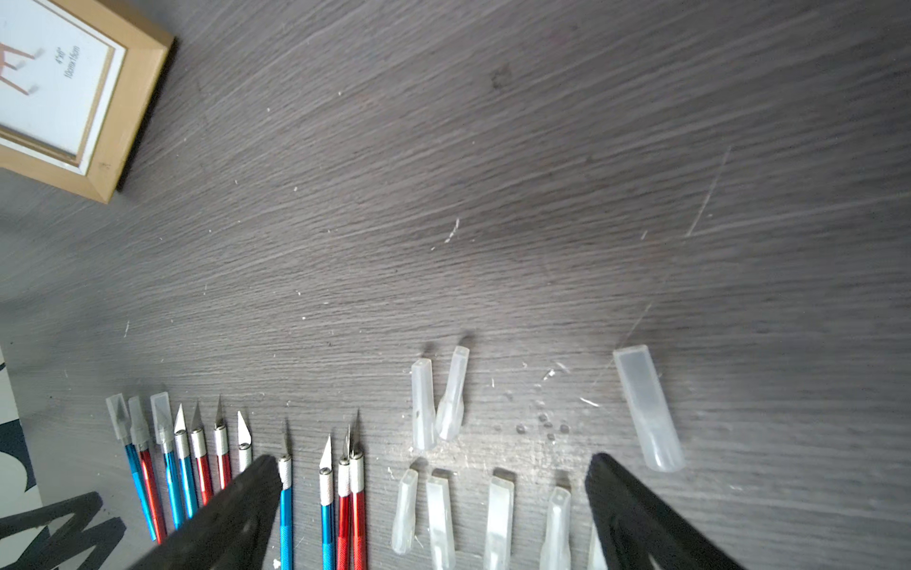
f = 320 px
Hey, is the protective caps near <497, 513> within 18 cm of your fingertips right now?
yes
